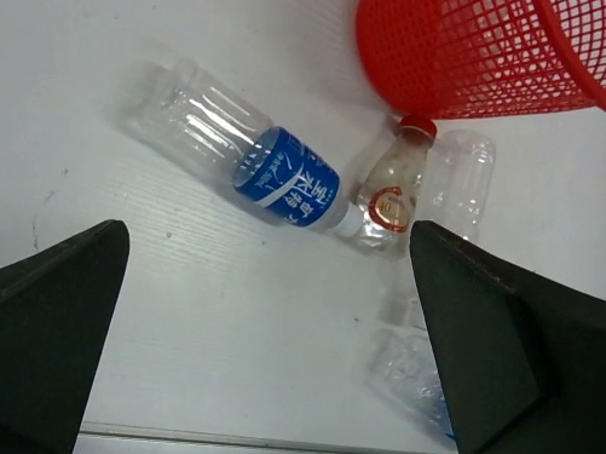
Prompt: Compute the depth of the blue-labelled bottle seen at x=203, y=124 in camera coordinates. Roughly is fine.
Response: 40 cm.

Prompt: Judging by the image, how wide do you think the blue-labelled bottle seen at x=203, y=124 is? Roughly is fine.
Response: 6 cm.

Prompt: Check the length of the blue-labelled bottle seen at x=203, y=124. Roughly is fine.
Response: 21 cm.

